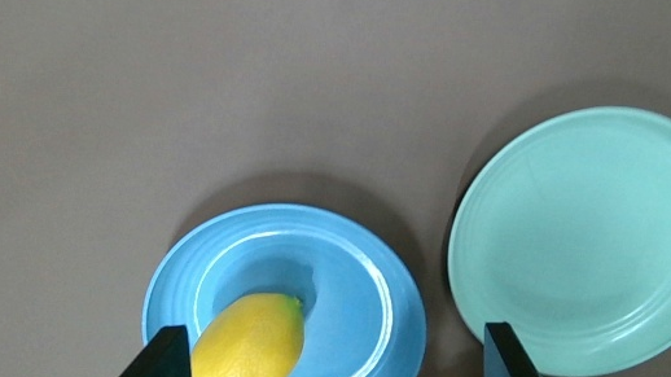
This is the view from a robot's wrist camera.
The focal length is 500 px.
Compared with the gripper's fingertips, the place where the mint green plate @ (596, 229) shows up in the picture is higher.
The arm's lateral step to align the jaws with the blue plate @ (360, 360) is 0.005 meters to the right.
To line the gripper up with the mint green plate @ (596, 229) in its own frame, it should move 0.173 meters to the right and 0.021 meters down.
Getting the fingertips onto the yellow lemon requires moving 0.065 meters to the left, 0.082 meters down and 0.133 meters forward.
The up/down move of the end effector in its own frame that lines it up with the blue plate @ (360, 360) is 0.123 meters down.
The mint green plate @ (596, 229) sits 0.257 meters from the gripper's fingertips.
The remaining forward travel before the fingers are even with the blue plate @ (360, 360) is 0.198 meters.
